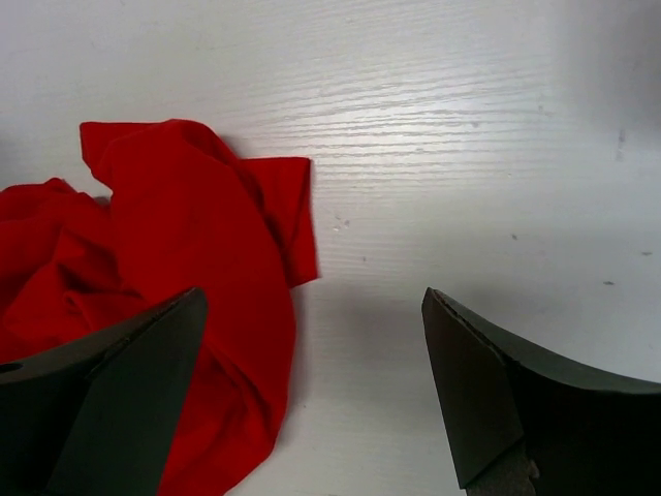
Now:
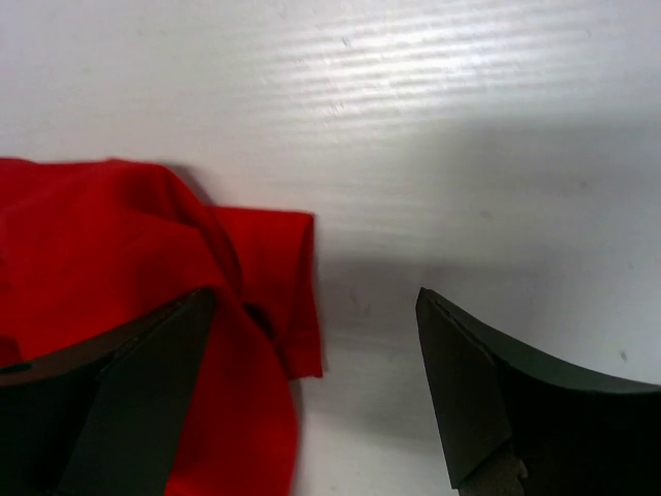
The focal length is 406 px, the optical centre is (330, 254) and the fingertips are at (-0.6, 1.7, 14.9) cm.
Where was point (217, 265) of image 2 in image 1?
[246, 192]
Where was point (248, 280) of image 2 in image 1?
[267, 205]
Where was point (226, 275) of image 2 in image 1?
[253, 200]
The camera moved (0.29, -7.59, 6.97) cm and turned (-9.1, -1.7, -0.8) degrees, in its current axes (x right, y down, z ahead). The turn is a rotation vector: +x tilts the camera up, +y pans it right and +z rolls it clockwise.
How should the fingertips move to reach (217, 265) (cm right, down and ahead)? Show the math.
In image 1: (246, 192)
Lens distortion: small
Corrected for the turn = (246, 192) rotated by (9.1, 1.7, 0.8) degrees = (257, 123)
Disparity in y = 123 - 265 = -142 px
Pixels from centre = 123 - 254 = -131 px
Depth = (focal length * move down - pixels from centre * move ahead) / disparity = (406 * (-7.59) - (-131) * 6.97) / (-142) = (-3081.54 - (-913.07)) / (-142) = -2168.47 / (-142) = 15.3 cm
Right of the camera = (x - centre x) * depth / focal length = (217 - 330) * 15.3 / 406 = -4.3 cm
Down from the camera = (y - centre y) * depth / focal length = (265 - 254) * 15.3 / 406 = 0.4 cm
Offset = (right, down, depth) - fingertips = (-4.3, 0.4, 15.3) - (-0.6, 1.7, 14.9) = (-3.7, -1.3, 0.4) cm
Between the fingers? maybe
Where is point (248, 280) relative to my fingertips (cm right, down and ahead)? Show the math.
In image 1: (267, 205)
Lens distortion: small
Corrected for the turn = (267, 205) rotated by (9.1, 1.7, 0.8) degrees = (279, 137)
Disparity in y = 137 - 280 = -143 px
Pixels from centre = 137 - 254 = -117 px
Depth = (focal length * move down - pixels from centre * move ahead) / disparity = (406 * (-7.59) - (-117) * 6.97) / (-143) = (-3081.54 - (-815.49)) / (-143) = -2266.05 / (-143) = 15.8 cm
Right of the camera = (x - centre x) * depth / focal length = (248 - 330) * 15.8 / 406 = -3.2 cm
Down from the camera = (y - centre y) * depth / focal length = (280 - 254) * 15.8 / 406 = 1.0 cm
Offset = (right, down, depth) - fingertips = (-3.2, 1.0, 15.8) - (-0.6, 1.7, 14.9) = (-2.6, -0.7, 0.9) cm
Between the fingers? maybe
